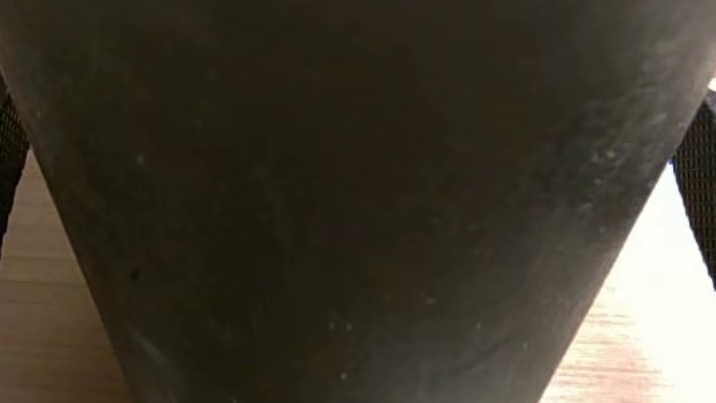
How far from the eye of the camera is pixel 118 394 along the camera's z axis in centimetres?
13.3

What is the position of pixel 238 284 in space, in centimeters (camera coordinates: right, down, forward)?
(-0.9, 0.6, 6.9)

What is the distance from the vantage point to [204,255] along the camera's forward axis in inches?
2.61

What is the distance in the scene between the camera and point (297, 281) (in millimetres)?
67

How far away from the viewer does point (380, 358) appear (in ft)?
0.251

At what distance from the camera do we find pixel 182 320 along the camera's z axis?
7.6 cm

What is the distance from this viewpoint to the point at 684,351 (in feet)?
0.484

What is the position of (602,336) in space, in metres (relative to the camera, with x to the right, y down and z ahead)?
(0.040, 0.022, 0.149)

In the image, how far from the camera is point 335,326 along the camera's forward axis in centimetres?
7.2

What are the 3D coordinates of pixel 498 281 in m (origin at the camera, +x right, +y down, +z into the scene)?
(0.011, 0.006, 0.070)

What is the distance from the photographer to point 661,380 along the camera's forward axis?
0.143 meters

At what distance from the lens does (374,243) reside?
62 millimetres
